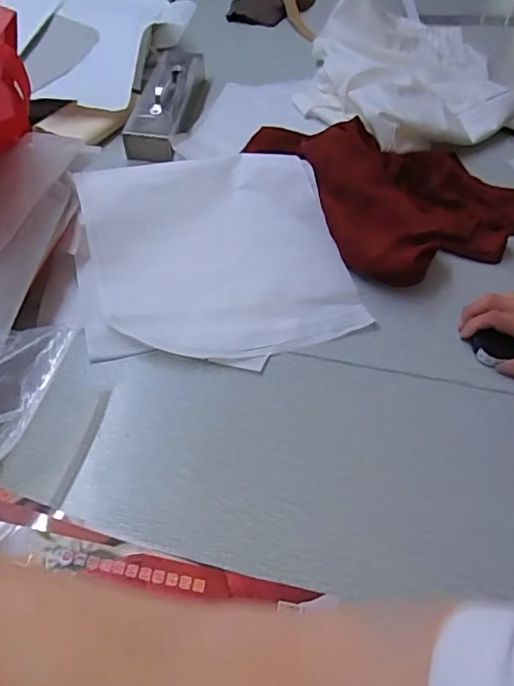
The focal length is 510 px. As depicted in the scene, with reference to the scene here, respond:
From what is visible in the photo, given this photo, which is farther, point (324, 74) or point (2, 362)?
point (324, 74)

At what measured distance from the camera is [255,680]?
168mm

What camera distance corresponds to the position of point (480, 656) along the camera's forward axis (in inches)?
5.65

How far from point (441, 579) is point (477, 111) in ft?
2.524

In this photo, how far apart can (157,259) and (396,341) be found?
30.8cm

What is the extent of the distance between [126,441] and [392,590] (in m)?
0.285

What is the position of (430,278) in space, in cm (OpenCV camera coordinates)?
(22.9, -8.4, 66.7)

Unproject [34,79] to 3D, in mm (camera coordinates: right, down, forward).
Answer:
(-401, -475, 912)

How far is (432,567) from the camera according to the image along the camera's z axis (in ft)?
1.463

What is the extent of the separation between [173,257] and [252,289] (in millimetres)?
107

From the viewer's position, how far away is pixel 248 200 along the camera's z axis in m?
0.695

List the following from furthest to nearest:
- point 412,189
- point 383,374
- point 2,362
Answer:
point 412,189 > point 383,374 > point 2,362

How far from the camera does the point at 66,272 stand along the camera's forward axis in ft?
2.074

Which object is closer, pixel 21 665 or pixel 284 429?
pixel 21 665

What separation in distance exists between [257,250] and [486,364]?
0.311 meters

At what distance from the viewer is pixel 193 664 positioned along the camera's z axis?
17.6 cm

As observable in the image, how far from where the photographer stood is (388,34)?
0.970 m

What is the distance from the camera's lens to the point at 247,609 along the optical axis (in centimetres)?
19.3

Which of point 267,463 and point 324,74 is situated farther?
point 324,74

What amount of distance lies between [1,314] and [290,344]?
0.309 meters

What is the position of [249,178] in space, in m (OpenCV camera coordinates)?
(-0.011, -0.230, 0.707)

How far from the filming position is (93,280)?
62.0cm

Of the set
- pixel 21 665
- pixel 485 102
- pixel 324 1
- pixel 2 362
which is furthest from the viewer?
pixel 324 1
